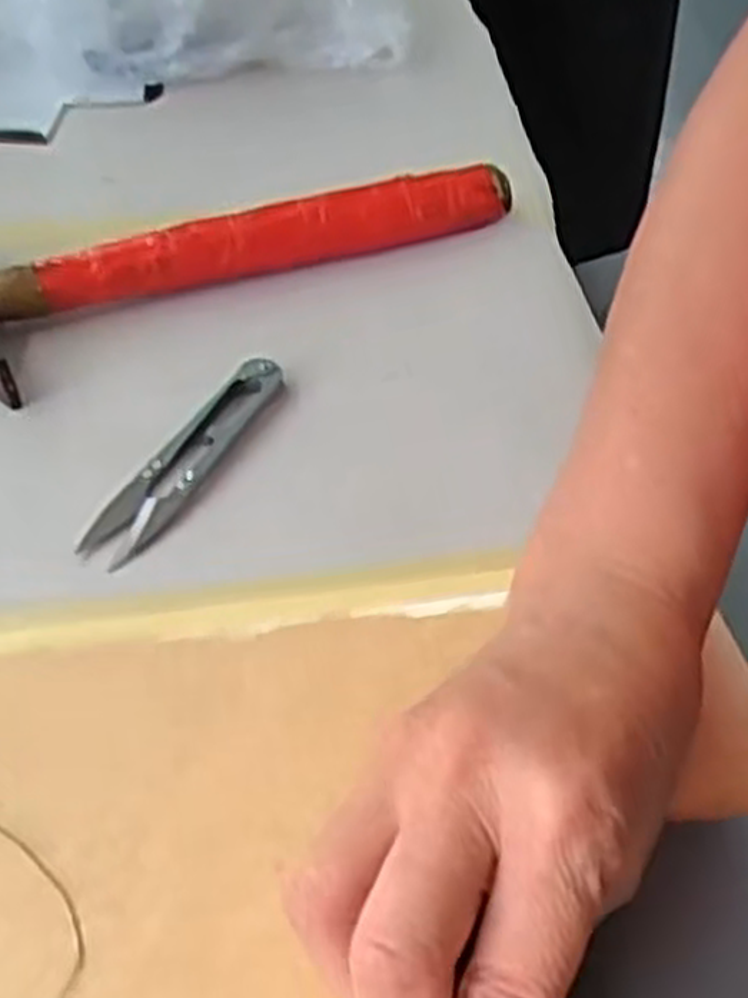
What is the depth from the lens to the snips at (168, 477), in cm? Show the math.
Opposite edges: (278, 364), (87, 557)
Real size across the line of sight ≈ 9.5 cm
Apparent size = √((278 - 87)² + (557 - 364)²) = 272 px
Focal length ≈ 1120 px
Distance = focal length × real size / apparent size = 1120 × 9.5 / 272 = 39.1 cm
